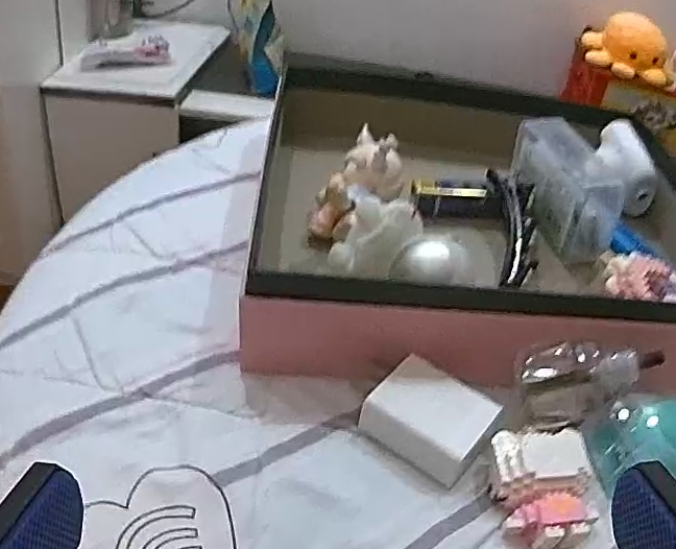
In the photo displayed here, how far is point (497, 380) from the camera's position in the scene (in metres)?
0.300

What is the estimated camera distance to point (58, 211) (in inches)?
52.80

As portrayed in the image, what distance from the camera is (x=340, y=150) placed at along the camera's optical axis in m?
0.457

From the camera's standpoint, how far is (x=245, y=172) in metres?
0.425

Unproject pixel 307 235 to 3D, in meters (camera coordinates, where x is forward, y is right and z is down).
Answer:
(0.376, -0.018, -0.023)

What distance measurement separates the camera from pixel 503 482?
0.243 meters

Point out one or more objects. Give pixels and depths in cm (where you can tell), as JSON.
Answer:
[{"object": "white block", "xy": [429, 416], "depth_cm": 26.0}, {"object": "teal rounded gadget", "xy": [659, 436], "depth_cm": 25.3}, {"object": "clear glass bottle", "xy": [576, 374]}]

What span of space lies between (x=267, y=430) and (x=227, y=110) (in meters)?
1.002

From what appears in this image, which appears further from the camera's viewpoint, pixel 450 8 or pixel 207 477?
pixel 450 8

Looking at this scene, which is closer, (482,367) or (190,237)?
(482,367)

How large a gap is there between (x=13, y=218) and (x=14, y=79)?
0.290m

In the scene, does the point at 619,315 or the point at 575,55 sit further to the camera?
the point at 575,55

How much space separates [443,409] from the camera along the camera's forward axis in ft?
0.866

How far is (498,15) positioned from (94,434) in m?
1.347

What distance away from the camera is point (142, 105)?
115.9cm

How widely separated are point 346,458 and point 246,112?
39.75 inches

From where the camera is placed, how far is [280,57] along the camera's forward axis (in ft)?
4.038

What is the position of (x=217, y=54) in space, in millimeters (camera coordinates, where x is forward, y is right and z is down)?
(1368, -270, -493)
